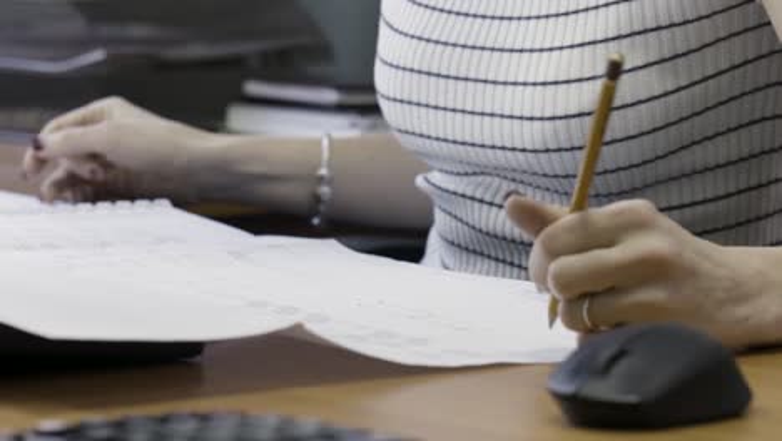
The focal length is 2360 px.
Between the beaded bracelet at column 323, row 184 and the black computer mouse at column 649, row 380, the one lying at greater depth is the beaded bracelet.
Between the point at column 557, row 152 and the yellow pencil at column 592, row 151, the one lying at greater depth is the point at column 557, row 152.
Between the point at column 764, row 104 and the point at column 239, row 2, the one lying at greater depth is the point at column 239, row 2.
